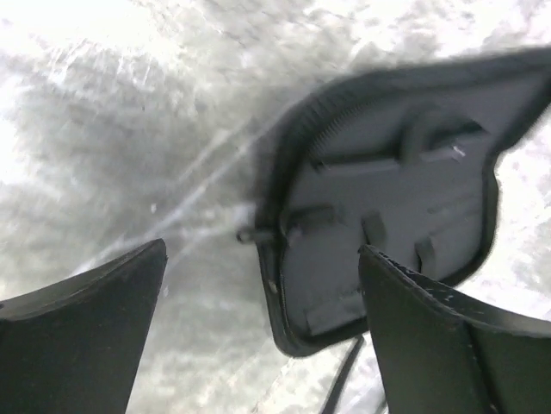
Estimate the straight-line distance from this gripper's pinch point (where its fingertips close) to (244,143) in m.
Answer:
0.056

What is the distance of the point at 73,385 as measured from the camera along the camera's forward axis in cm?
8.3

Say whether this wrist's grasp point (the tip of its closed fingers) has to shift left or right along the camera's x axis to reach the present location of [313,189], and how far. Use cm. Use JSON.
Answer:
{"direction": "right", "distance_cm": 2.9}

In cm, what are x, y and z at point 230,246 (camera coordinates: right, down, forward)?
(-2.5, 2.1, 19.2)

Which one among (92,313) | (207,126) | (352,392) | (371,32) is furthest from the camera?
(352,392)

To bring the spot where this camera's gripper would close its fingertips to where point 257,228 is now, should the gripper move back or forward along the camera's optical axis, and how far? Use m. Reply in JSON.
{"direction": "forward", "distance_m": 0.046}

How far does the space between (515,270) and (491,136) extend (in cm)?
23.8

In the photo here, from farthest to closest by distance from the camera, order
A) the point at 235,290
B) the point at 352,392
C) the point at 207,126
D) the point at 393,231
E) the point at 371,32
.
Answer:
the point at 352,392 > the point at 393,231 > the point at 235,290 > the point at 371,32 > the point at 207,126

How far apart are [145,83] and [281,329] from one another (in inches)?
6.65

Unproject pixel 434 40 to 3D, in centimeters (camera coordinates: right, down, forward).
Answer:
(9.8, -10.3, 20.4)

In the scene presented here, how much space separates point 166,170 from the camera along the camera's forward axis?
158 millimetres

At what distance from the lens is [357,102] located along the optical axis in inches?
6.96

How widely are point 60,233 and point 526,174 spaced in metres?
0.383

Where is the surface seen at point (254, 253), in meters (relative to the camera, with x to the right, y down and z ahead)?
(-0.012, 0.026, 0.201)

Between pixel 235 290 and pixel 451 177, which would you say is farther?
pixel 451 177

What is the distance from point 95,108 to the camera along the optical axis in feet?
0.444

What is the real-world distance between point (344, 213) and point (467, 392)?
15.4 centimetres

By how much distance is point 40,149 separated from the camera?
0.432 ft

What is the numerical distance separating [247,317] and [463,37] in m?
0.229

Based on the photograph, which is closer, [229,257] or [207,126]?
[207,126]

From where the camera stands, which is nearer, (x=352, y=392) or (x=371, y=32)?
(x=371, y=32)

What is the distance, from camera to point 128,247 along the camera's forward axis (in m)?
0.164

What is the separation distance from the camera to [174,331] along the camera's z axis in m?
0.196

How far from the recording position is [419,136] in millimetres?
212

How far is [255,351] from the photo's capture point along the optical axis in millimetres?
236

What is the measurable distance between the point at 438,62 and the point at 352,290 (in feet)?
0.548

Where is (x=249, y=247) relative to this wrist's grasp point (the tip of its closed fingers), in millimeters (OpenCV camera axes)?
(-9, 5, 49)
